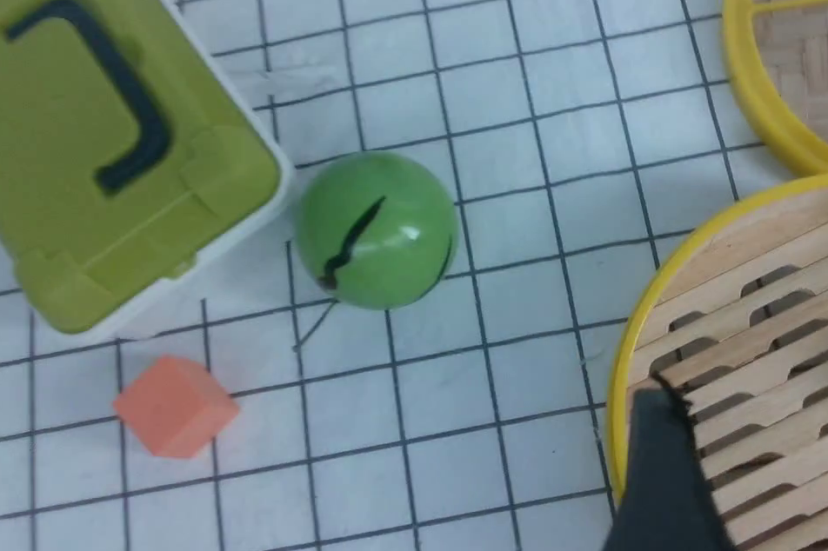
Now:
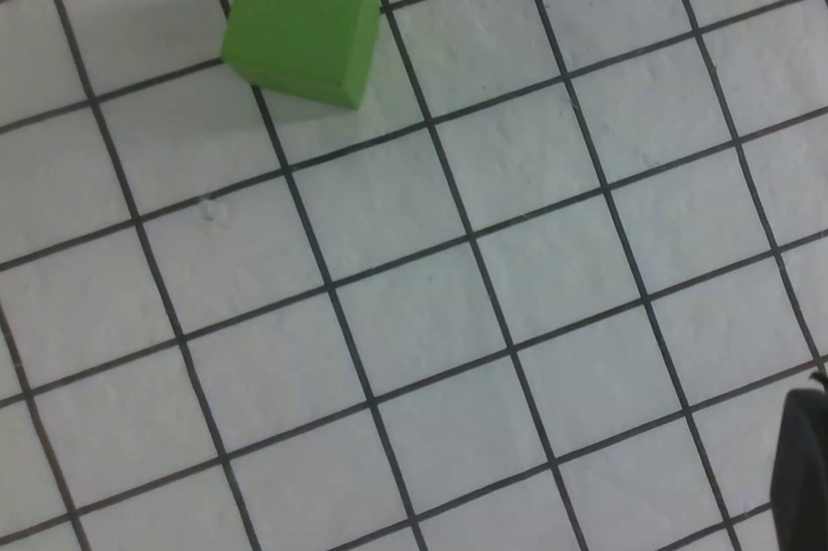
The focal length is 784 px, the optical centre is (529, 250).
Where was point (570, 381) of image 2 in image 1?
out of view
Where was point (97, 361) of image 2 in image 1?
out of view
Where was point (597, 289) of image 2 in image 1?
out of view
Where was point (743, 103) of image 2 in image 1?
out of view
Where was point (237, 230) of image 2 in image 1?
out of view
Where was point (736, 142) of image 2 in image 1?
out of view
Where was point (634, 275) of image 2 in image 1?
out of view
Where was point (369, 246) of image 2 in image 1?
out of view
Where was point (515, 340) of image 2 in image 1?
out of view
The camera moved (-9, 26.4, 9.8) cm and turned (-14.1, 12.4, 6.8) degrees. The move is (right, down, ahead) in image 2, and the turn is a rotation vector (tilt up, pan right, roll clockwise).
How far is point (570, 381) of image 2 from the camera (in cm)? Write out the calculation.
In image 1: out of view, so can't triangulate
Depth ≈ 25.8 cm
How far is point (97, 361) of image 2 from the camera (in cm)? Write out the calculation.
In image 1: out of view, so can't triangulate
Depth ≈ 24.3 cm
